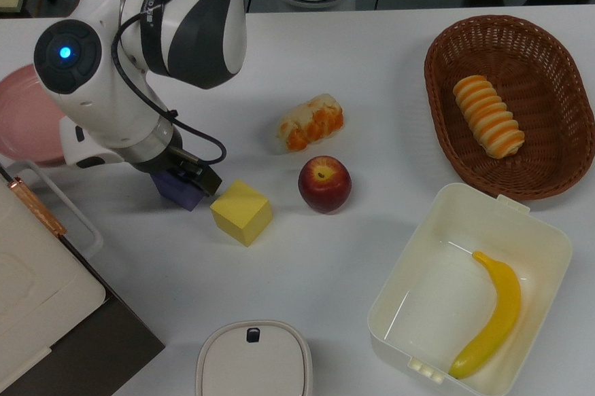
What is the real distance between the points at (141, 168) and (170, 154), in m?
0.04
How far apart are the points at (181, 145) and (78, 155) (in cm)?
12.6
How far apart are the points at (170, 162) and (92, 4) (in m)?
0.22
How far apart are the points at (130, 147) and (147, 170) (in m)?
0.09
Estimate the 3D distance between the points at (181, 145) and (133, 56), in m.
0.16
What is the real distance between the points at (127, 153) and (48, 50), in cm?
15.3
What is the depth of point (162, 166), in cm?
77.0
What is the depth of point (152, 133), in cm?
68.8
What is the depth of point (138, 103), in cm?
63.7
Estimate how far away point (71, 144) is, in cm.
71.0
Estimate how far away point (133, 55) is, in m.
0.64
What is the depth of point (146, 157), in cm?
72.0
